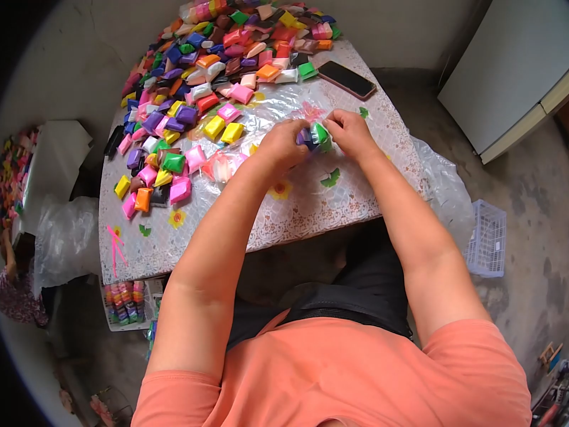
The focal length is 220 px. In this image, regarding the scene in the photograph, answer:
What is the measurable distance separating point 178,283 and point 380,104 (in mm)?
590

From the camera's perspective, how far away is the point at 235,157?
42.9cm

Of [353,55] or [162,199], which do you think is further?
[353,55]

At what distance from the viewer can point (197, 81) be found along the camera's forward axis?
0.540 metres

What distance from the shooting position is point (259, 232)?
44.2 cm

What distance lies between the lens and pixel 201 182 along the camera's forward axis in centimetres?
49.1

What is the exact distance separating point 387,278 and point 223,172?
0.415m

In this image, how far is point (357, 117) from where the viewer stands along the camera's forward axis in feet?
1.148

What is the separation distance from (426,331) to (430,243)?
0.389 ft

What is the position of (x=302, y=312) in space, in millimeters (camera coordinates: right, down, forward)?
(31, 184, 380)

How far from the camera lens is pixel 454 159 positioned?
1.138 m

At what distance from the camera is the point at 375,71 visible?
112.9 cm

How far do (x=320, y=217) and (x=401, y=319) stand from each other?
26.3 centimetres

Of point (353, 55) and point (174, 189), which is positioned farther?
point (353, 55)

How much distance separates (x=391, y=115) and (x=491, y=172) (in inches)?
57.77

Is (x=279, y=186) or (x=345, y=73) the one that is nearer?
(x=279, y=186)

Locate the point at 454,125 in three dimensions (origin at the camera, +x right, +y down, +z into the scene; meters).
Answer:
(1.280, -0.698, 1.208)

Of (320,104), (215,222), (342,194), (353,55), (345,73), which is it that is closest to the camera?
(215,222)

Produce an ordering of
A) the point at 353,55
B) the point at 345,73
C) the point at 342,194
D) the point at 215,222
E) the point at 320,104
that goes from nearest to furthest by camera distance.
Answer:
the point at 215,222
the point at 342,194
the point at 320,104
the point at 353,55
the point at 345,73

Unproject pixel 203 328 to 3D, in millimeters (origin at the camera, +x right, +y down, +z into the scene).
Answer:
(-86, 115, 193)

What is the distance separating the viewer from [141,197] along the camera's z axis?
47.0 cm

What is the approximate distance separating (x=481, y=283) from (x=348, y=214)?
124.4cm

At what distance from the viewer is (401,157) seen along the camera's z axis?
447 millimetres
